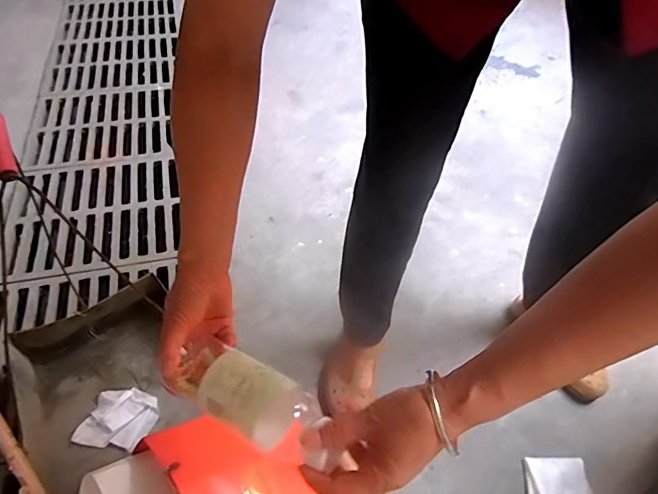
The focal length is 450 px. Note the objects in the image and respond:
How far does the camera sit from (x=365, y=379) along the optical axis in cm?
83.5

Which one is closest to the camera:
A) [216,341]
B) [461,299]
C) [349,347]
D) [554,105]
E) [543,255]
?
[216,341]

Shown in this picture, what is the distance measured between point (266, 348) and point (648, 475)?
686 millimetres

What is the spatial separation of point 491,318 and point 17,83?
1.64m

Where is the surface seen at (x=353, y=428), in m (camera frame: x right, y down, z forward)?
(0.017, 0.134, 0.334)

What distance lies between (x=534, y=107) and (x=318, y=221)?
965mm

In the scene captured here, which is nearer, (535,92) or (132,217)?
(132,217)

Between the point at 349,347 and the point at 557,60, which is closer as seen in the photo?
the point at 349,347

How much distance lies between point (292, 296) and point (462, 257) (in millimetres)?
441

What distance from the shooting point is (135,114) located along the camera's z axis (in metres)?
1.42

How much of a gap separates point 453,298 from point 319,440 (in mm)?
770

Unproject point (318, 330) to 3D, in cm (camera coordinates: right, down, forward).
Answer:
(-2.4, 17.5, 93.9)

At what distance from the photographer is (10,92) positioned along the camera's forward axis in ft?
4.62

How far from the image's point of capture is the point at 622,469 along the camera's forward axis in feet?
2.62

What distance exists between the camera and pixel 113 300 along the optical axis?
0.83 meters

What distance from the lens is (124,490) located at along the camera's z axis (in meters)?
0.59

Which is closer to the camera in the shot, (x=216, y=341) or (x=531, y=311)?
(x=531, y=311)

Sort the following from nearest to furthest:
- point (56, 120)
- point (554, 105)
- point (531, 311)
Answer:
point (531, 311), point (56, 120), point (554, 105)

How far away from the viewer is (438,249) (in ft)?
3.73

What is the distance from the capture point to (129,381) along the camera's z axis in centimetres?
81.5

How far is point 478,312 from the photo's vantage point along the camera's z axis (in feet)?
3.37

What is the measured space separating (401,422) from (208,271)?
0.761ft

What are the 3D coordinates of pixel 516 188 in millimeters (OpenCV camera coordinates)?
(522, -163, 1304)
